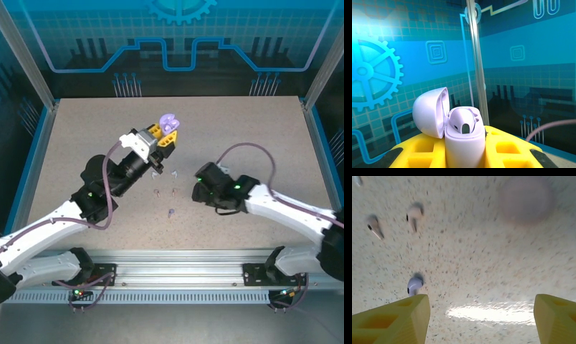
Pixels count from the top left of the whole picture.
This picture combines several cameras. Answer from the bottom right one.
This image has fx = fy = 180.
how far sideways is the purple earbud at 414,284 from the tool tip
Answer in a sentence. Relative to the jaws, the side-to-side position of the purple earbud at 414,284 is 0.077 m to the left.
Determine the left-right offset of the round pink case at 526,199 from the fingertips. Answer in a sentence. The lateral offset of the round pink case at 526,199 from the gripper fingertips is 0.045 m to the right.
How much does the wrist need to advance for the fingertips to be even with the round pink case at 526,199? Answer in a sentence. In the gripper's forward direction, the gap from the tips to the round pink case at 526,199 measures 0.108 m.
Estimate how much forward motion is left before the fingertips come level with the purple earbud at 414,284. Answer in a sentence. Only counting the approach direction, the purple earbud at 414,284 is forward of the fingertip plane by 0.098 m.
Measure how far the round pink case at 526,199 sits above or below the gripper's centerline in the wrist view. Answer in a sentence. Viewed through the wrist-mounted camera, the round pink case at 526,199 is displaced vertically from the gripper's boresight by 0.025 m up.
